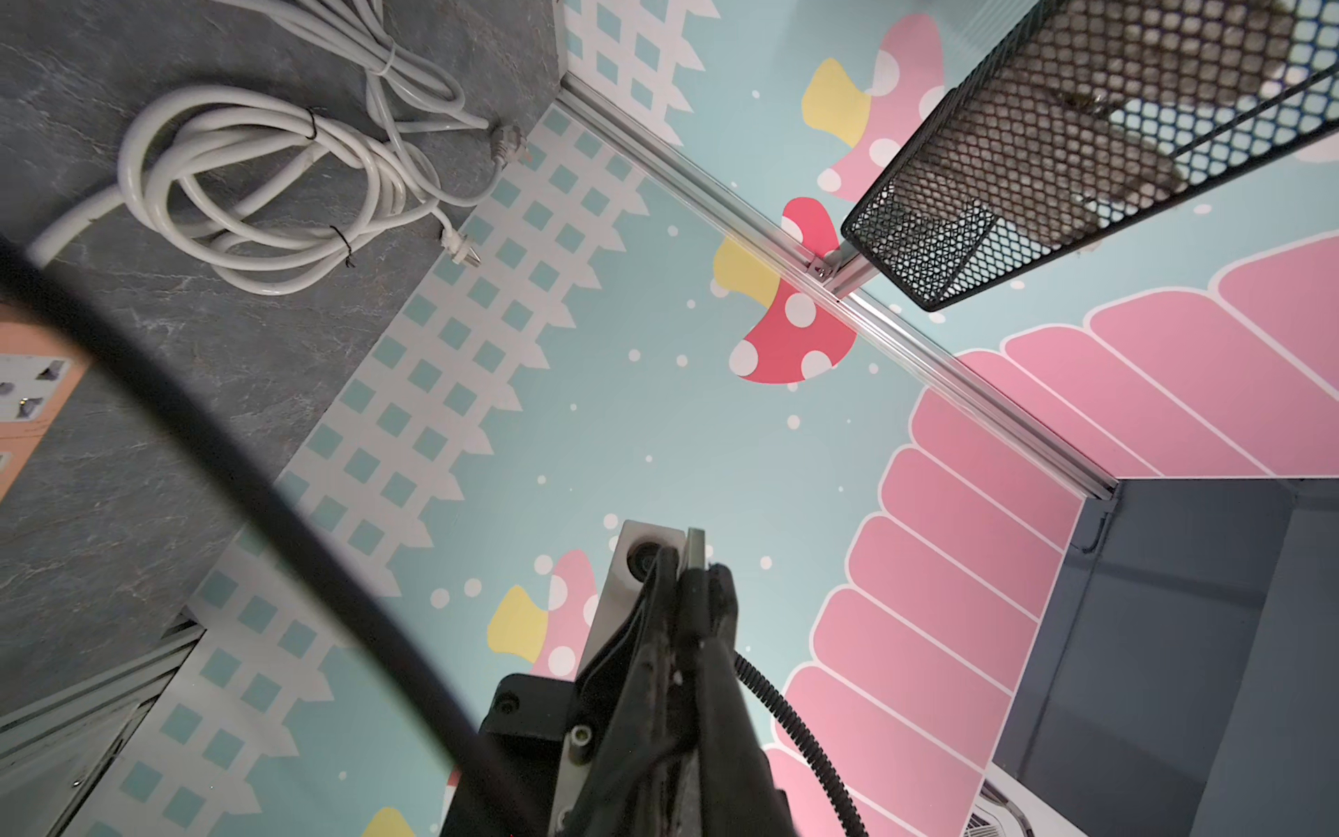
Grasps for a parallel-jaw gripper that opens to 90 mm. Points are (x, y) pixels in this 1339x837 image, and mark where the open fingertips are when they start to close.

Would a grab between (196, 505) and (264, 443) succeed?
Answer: Yes

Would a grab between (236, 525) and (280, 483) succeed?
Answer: No

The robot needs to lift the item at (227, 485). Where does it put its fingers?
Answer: [[202, 497], [259, 448]]

